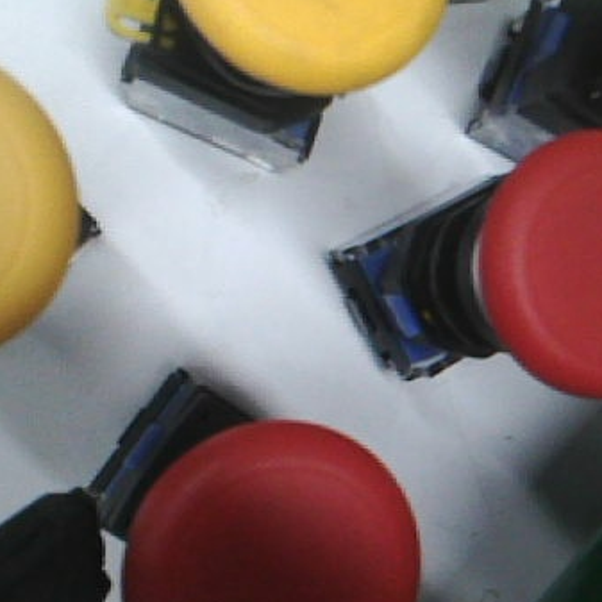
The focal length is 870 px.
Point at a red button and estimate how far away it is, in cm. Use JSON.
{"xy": [270, 585], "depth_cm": 10.8}
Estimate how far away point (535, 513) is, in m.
0.20
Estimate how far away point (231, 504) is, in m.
0.11
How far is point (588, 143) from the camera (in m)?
0.12
